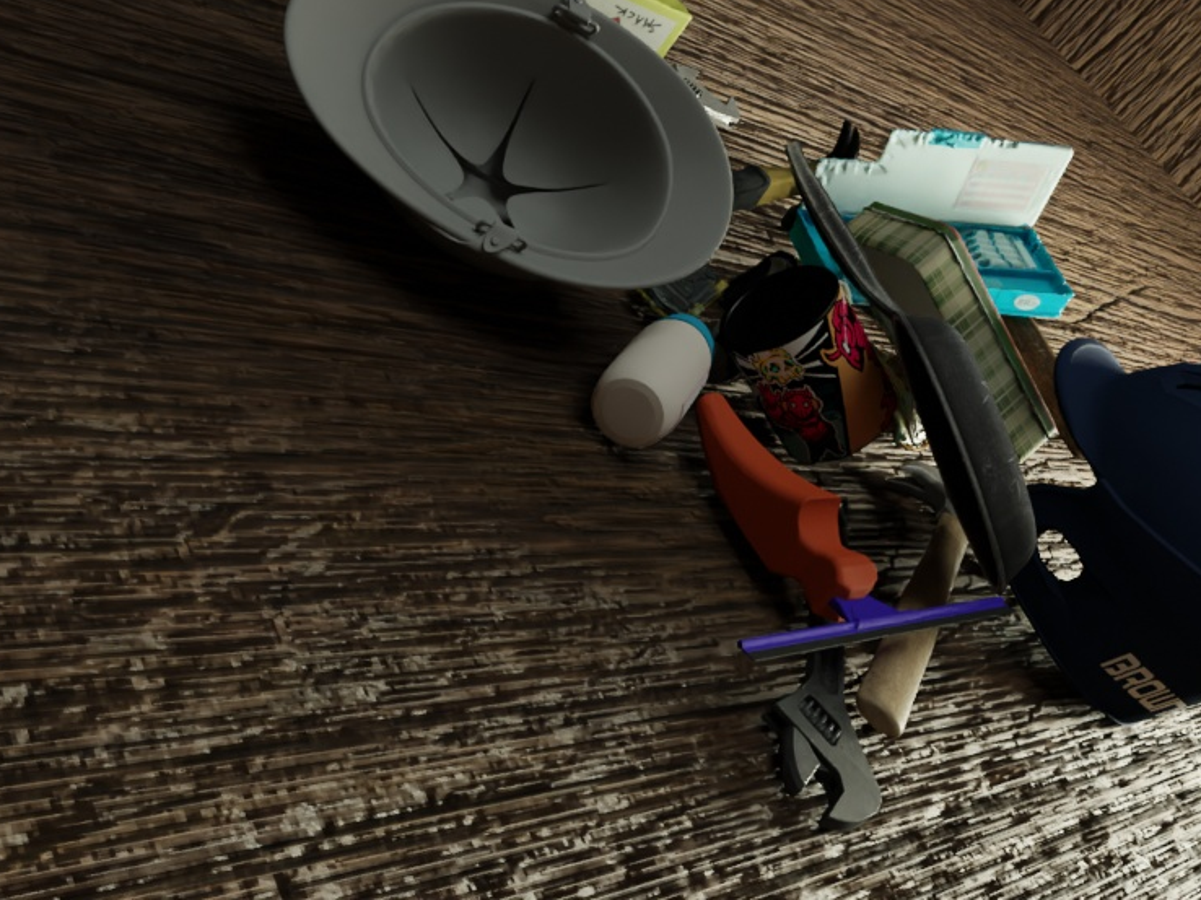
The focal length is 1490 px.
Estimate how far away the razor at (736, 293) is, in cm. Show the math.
Edges: (780, 250), (708, 383)
True span across the view ≈ 10.4 cm
Span in the image = sqrt((780 - 708)^2 + (383 - 250)^2) = 151 px
Distance from the camera = focal length * true span / span in the image = 1490 * 10.4 / 151 = 102.6 cm
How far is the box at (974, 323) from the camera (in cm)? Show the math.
Edges: (877, 203), (1055, 433)
True span across the view ≈ 21.7 cm
Span in the image = sqrt((1055 - 877)^2 + (433 - 203)^2) = 291 px
Distance from the camera = focal length * true span / span in the image = 1490 * 21.7 / 291 = 111.1 cm
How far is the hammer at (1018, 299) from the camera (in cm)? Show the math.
Edges: (961, 227), (1074, 450)
True span across the view ≈ 20.8 cm
Span in the image = sqrt((1074 - 961)^2 + (450 - 227)^2) = 250 px
Distance from the camera = focal length * true span / span in the image = 1490 * 20.8 / 250 = 124.0 cm
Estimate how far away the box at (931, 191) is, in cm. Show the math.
Edges: (792, 243), (1071, 290)
True span across the view ≈ 22.6 cm
Span in the image = sqrt((1071 - 792)^2 + (290 - 243)^2) = 283 px
Distance from the camera = focal length * true span / span in the image = 1490 * 22.6 / 283 = 119.0 cm
